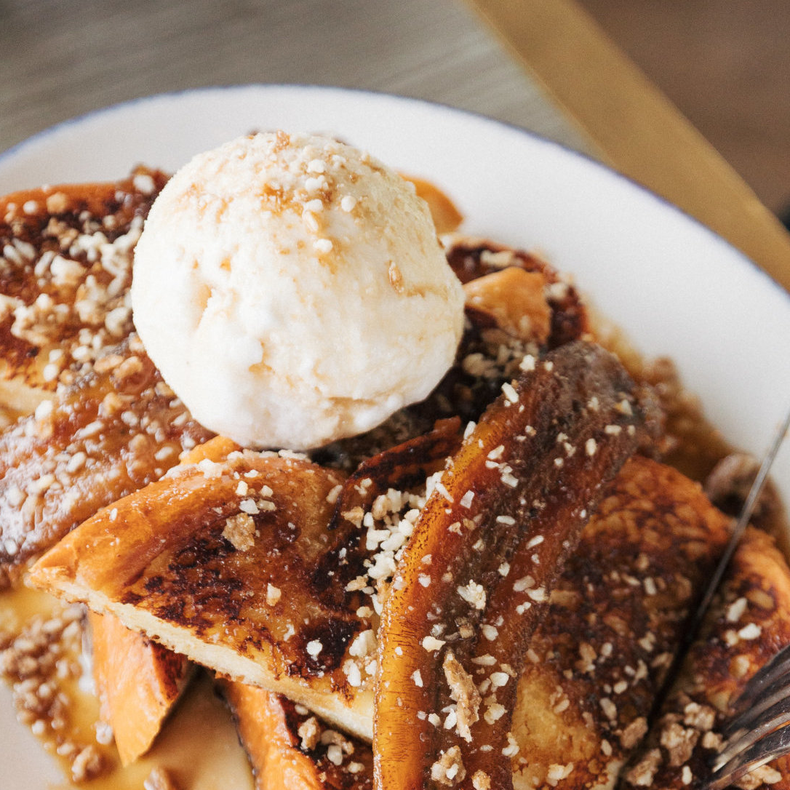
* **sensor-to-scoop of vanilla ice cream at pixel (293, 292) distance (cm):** 34.9
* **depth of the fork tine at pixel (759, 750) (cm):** 37.4
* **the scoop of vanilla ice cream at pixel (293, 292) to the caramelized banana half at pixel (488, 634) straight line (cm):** 8.4
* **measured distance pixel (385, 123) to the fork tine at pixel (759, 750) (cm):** 20.9
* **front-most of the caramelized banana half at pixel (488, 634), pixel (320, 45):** caramelized banana half at pixel (488, 634)
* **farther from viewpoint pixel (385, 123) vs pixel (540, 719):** pixel (385, 123)
